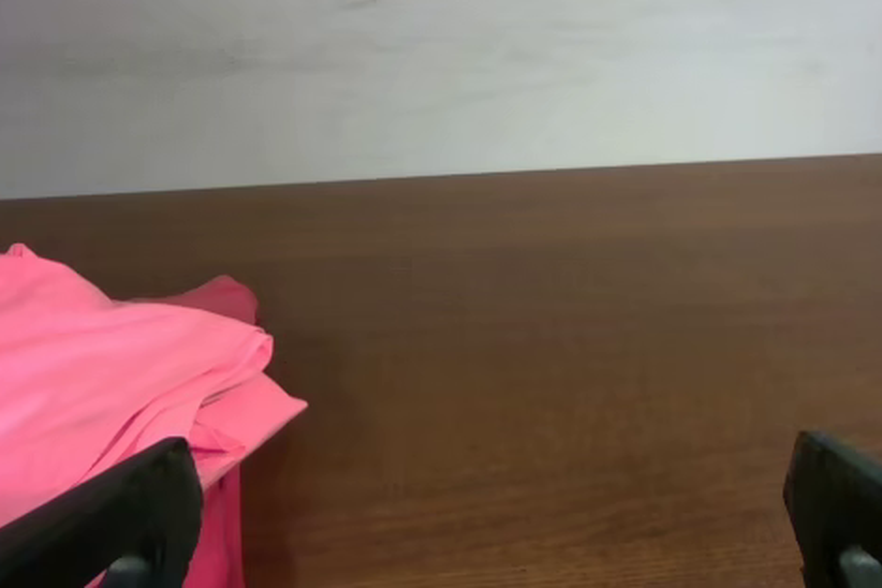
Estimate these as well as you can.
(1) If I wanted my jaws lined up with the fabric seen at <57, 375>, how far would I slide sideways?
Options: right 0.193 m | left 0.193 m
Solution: left 0.193 m
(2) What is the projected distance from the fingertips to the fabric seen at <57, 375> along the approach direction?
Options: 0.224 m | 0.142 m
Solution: 0.142 m
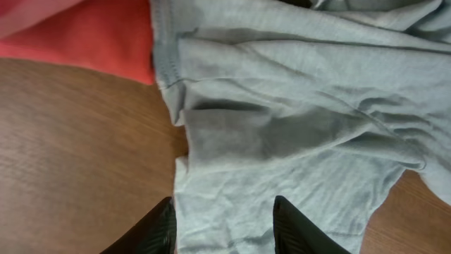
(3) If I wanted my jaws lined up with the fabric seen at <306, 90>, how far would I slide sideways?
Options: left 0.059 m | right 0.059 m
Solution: right 0.059 m
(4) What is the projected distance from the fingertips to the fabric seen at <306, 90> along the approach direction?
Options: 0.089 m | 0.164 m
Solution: 0.089 m
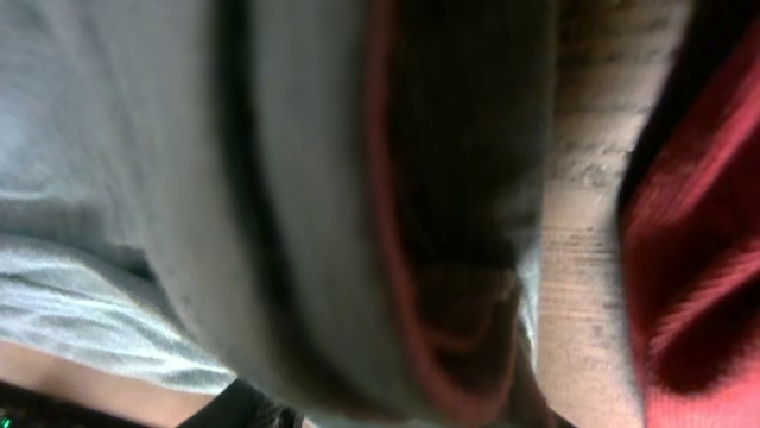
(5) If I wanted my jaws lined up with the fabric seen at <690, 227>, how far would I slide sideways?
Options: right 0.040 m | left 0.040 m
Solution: right 0.040 m
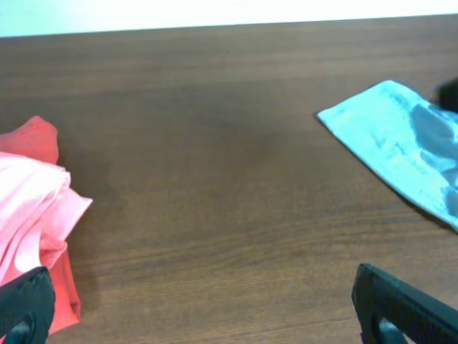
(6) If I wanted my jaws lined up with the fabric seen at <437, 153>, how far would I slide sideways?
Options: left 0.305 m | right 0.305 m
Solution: right 0.305 m
